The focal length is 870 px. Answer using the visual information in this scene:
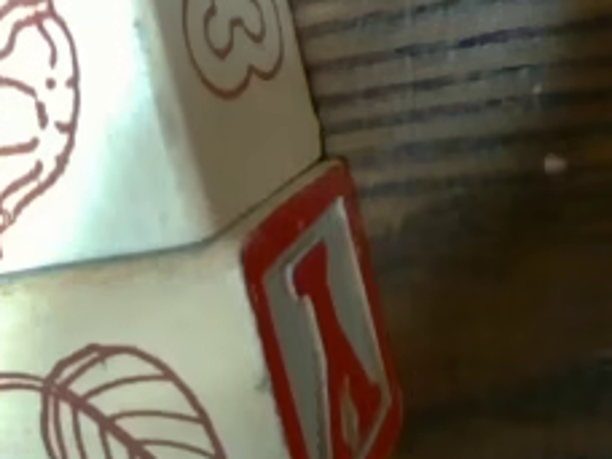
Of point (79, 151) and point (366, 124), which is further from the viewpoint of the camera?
point (366, 124)

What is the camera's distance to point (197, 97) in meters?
0.07

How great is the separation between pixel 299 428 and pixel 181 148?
0.03 metres

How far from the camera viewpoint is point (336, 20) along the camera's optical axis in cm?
8.7

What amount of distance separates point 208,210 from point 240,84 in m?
0.01

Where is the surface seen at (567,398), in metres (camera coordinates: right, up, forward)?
(0.027, -0.017, 0.091)

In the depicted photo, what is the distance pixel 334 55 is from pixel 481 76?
0.58 inches

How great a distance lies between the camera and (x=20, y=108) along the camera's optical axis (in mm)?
67

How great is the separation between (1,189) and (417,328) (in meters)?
0.05

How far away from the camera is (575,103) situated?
0.08 m

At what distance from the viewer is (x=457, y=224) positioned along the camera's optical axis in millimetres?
90

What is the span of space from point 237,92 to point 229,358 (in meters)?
0.02

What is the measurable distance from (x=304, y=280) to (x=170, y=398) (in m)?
0.02

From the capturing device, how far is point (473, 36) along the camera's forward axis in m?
0.08

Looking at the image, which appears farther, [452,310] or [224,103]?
[452,310]

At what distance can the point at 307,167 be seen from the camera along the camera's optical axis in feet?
0.28

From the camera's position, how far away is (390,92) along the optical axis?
88 mm

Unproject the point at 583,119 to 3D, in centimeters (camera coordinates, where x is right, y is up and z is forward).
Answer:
(2.5, 1.0, 8.3)

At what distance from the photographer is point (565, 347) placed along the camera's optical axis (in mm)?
90

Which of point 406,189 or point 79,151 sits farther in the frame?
point 406,189

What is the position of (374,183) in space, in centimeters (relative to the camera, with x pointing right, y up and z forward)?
(0.7, 0.5, 9.1)
